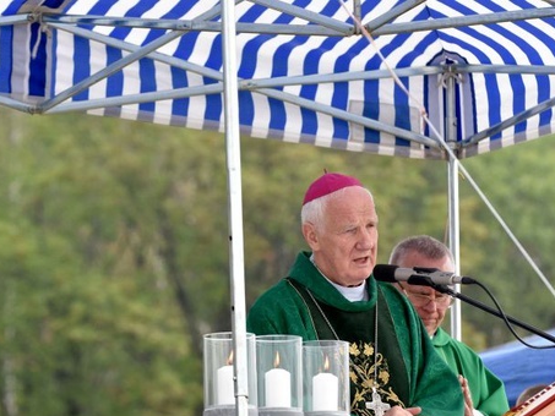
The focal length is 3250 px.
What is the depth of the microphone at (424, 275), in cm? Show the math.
Edges: (372, 272), (476, 281)
Real size parallel to the image plane ≈ 27.6 cm
Apparent size = √((476 - 372)² + (281 - 272)²) = 104 px
Depth = focal length × real size / apparent size = 3250 × 27.6 / 104 = 862.5 cm
